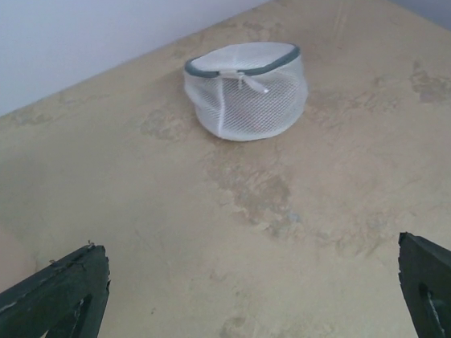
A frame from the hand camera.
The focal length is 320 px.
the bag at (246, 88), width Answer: 17.3 cm
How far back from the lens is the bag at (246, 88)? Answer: 42.2 cm
